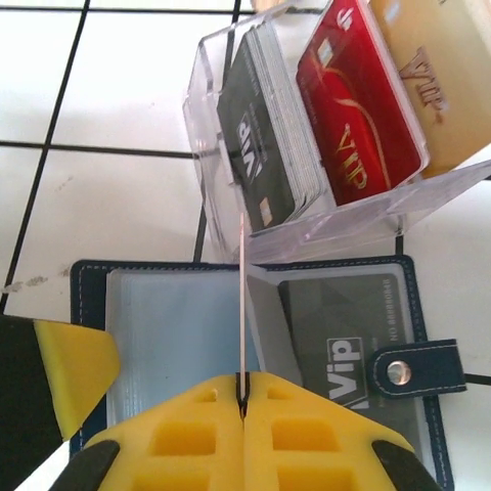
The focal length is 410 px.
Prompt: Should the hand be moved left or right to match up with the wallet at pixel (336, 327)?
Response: right

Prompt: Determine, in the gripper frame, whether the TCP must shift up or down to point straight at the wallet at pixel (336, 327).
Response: down

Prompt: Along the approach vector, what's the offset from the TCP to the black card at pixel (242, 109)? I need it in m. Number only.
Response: 0.131

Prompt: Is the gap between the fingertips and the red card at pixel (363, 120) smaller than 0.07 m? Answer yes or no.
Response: No

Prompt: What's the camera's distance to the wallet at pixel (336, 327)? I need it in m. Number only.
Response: 0.180

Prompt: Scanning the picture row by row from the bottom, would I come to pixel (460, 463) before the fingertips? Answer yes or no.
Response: Yes

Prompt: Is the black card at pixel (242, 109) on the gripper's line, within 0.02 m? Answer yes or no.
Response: No

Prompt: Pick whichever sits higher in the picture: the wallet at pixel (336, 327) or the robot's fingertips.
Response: The wallet at pixel (336, 327)

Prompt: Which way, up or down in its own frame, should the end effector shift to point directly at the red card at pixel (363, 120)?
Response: up

